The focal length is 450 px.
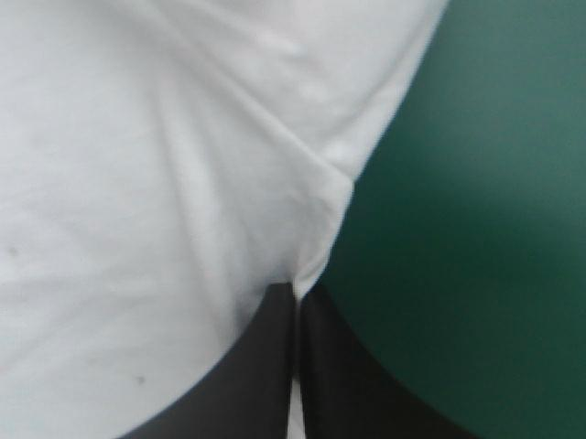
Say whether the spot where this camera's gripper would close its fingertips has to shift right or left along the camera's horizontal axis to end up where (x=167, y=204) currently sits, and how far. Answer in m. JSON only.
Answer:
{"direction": "left", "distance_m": 0.035}

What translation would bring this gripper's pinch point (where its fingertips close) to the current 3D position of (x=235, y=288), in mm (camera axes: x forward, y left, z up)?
(2, 17, 7)

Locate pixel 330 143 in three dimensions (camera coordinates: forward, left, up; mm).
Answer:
(108, -9, 13)

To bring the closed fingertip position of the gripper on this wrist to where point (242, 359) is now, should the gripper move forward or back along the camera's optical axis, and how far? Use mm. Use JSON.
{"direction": "back", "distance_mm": 41}

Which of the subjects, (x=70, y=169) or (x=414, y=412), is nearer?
(x=414, y=412)

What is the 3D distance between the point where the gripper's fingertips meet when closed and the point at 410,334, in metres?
0.031

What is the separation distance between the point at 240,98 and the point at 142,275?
0.059 metres

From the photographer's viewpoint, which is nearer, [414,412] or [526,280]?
[414,412]

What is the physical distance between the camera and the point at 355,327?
0.412 feet

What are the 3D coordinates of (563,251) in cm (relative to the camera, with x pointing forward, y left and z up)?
(10.9, -6.5, -1.3)

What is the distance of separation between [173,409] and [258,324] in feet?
0.101

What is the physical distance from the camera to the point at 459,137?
0.104 meters

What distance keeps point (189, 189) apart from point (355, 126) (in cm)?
4.6

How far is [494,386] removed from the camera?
12.5cm

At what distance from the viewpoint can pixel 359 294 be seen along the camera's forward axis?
0.122m

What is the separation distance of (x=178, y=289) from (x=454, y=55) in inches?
3.69

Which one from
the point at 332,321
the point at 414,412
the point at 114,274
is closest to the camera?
the point at 414,412

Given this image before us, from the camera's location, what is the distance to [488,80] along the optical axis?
0.326 feet

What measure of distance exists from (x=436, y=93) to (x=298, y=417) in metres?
0.091

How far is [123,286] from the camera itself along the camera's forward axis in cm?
13.2

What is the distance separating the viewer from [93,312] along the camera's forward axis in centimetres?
13.6

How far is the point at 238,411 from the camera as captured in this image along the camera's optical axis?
65 mm

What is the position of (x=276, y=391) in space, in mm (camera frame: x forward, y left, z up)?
(72, 2, -31)

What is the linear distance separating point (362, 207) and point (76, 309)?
9.1 cm

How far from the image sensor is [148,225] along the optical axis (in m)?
0.124

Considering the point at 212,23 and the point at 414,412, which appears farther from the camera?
the point at 212,23

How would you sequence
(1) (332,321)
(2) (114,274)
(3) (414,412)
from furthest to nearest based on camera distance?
(2) (114,274)
(1) (332,321)
(3) (414,412)
